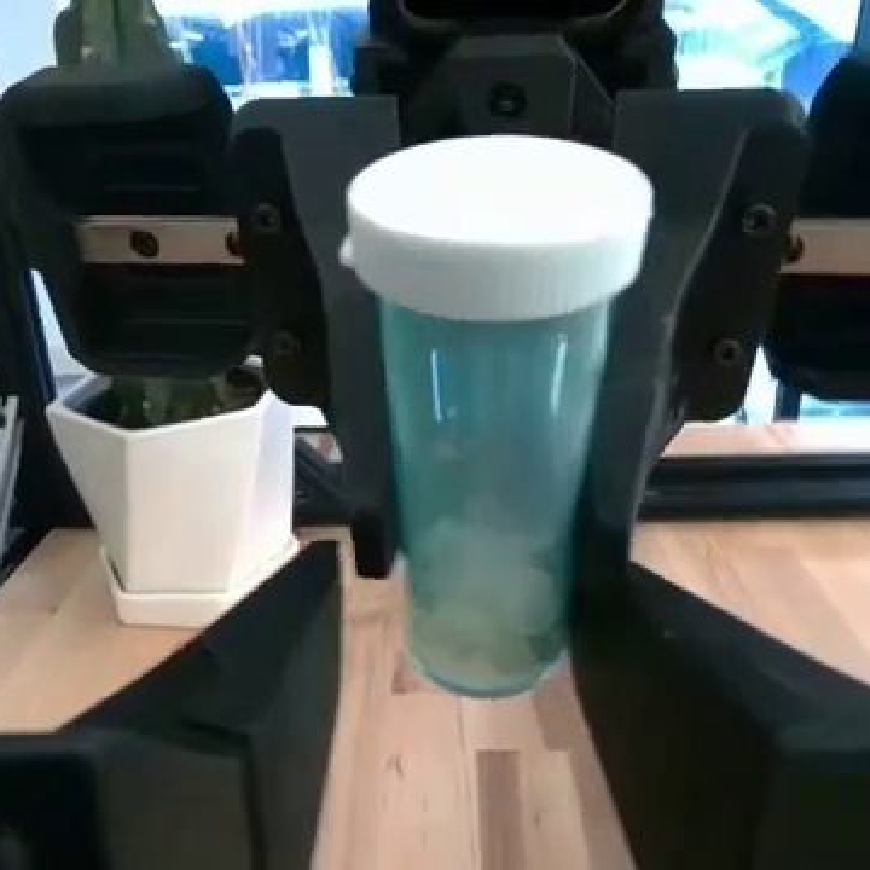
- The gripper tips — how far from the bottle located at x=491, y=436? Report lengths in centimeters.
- 3.1 cm
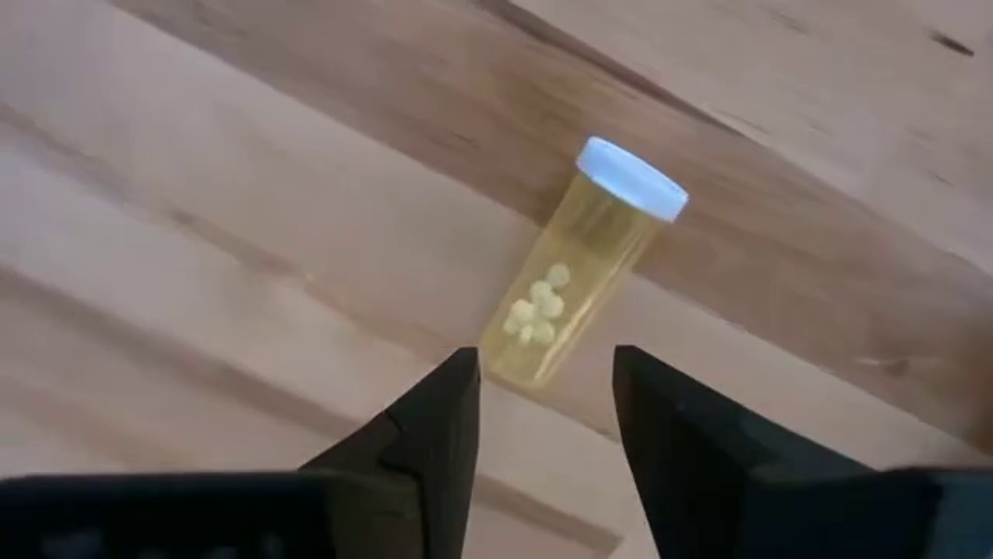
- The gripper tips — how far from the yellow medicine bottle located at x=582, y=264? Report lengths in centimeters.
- 4.1 cm
